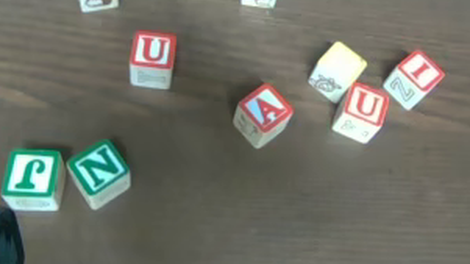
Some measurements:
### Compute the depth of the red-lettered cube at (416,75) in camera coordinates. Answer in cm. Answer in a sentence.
Relative to the camera, the red-lettered cube at (416,75) sits at a depth of 40.1 centimeters.

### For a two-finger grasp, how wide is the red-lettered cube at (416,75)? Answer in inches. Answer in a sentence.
The estimated width of the red-lettered cube at (416,75) is 1.6 inches.

